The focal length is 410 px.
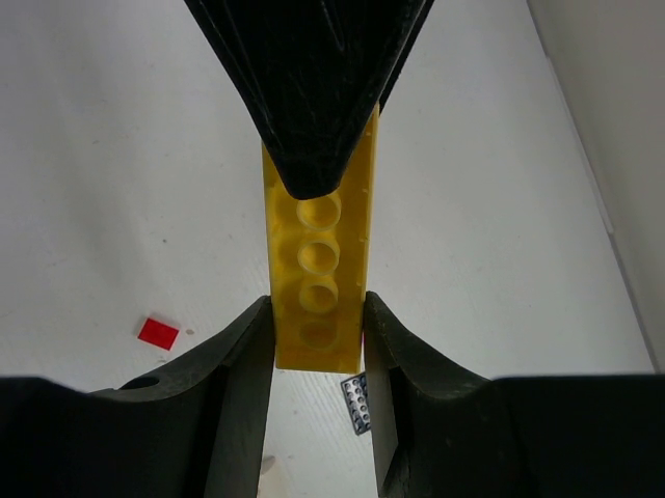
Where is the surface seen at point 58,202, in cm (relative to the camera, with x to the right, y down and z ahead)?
(-19.0, -3.4, 28.0)

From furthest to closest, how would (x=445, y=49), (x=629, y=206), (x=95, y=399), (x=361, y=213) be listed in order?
(x=629, y=206) > (x=445, y=49) > (x=361, y=213) > (x=95, y=399)

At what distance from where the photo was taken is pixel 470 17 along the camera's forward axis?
448 millimetres

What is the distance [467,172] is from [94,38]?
34.7cm

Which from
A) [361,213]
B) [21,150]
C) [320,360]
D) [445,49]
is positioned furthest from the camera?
[445,49]

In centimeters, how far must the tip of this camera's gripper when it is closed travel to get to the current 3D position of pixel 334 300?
1.5

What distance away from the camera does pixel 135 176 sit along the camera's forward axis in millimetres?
301

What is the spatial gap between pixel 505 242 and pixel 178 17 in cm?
37.2

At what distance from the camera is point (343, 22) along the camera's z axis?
7.9 centimetres

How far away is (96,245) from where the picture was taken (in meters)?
0.286

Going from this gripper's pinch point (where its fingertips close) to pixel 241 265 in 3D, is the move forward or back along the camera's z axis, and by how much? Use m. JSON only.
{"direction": "forward", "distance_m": 0.176}

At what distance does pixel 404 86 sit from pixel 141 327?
321 mm

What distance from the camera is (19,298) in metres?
0.266

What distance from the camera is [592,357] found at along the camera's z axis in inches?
18.69

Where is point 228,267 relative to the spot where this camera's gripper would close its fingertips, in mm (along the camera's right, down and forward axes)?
(-78, -7, 172)

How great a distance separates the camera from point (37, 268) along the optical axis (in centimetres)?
27.2

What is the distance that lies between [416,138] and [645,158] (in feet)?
0.930

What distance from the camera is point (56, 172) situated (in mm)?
281

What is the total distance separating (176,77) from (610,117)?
480mm

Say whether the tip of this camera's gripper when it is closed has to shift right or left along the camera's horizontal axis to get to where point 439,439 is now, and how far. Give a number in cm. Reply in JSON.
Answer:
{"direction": "right", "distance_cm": 1.8}

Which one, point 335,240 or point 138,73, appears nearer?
point 335,240

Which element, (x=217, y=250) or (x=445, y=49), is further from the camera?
(x=445, y=49)

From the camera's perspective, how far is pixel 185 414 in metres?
0.058

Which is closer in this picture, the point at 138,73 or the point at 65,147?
the point at 65,147

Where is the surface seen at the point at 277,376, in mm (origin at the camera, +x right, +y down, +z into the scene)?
(-45, 99, 328)

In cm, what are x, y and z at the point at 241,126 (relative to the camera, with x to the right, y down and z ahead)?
(-7.6, -10.3, 33.5)

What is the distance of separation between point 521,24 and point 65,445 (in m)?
0.582
